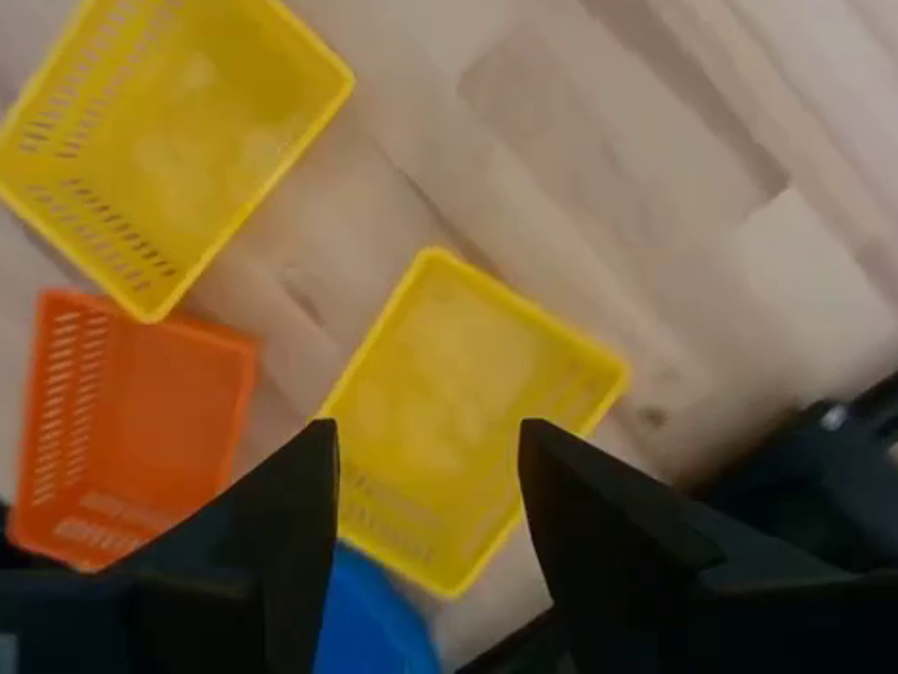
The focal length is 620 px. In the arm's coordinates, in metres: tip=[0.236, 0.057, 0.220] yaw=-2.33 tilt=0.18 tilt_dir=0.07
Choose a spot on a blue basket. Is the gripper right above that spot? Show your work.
Blue basket: at (373, 633)
Going straight down, the gripper lands at: (456, 272)
Gap right in the picture ≈ -0.042 m
Gap up in the picture ≈ -0.208 m
Picture right, in the arm's axes = (cos(yaw), sin(yaw)) = (cos(-2.33), sin(-2.33)) = (-0.688, -0.725)
Picture up, in the arm's axes = (-sin(yaw), cos(yaw)) = (0.725, -0.688)
Move = gap right × picture right + gap up × picture up = -0.042 × (-0.688, -0.725) + (-0.208) × (0.725, -0.688) = (-0.122, 0.174) m
Goal = tip + move = (0.236, 0.057) + (-0.122, 0.174) = (0.114, 0.231) m
Length of the move = √((-0.122)² + 0.174²) = 0.213 m
Lined up (within 0.02 m)? 0.213 ≥ 0.02, so no
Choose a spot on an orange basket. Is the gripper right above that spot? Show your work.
Orange basket: at (141, 388)
Going straight down, the gripper lands at: (456, 272)
Gap right in the picture ≈ -0.187 m
Gap up in the picture ≈ -0.074 m
Picture right, in the arm's axes = (cos(yaw), sin(yaw)) = (cos(-2.33), sin(-2.33)) = (-0.688, -0.725)
Picture up, in the arm's axes = (-sin(yaw), cos(yaw)) = (0.725, -0.688)
Move = gap right × picture right + gap up × picture up = -0.187 × (-0.688, -0.725) + (-0.074) × (0.725, -0.688) = (0.075, 0.186) m
Goal = tip + move = (0.236, 0.057) + (0.075, 0.186) = (0.311, 0.243) m
Length of the move = √(0.075² + 0.186²) = 0.201 m
Lined up (within 0.02 m)? 0.201 ≥ 0.02, so no
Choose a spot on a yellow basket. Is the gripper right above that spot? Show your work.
Yellow basket: at (183, 95)
Going straight down, the gripper lands at: (456, 272)
Gap right in the picture ≈ -0.146 m
Gap up in the picture ≈ 0.092 m
Picture right, in the arm's axes = (cos(yaw), sin(yaw)) = (cos(-2.33), sin(-2.33)) = (-0.688, -0.725)
Picture up, in the arm's axes = (-sin(yaw), cos(yaw)) = (0.725, -0.688)
Move = gap right × picture right + gap up × picture up = -0.146 × (-0.688, -0.725) + 0.092 × (0.725, -0.688) = (0.167, 0.043) m
Goal = tip + move = (0.236, 0.057) + (0.167, 0.043) = (0.403, 0.100) m
Length of the move = √(0.167² + 0.043²) = 0.172 m
Lined up (within 0.02 m)? 0.172 ≥ 0.02, so no
